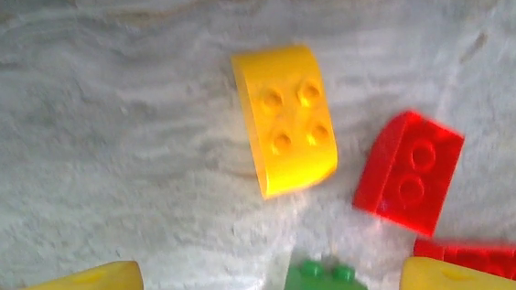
Looking from the camera, should the label 'the yellow brick located at (285, 119) is on the right of the red brick located at (408, 171)' be rejected?

Yes

To tap the red brick located at (408, 171) on the edge nearest to the gripper, which edge should the gripper aim for, right or left as seen by the camera?

Left

Reading the image from its top edge downward, does the yellow brick located at (285, 119) come after the red brick located at (408, 171)?

No

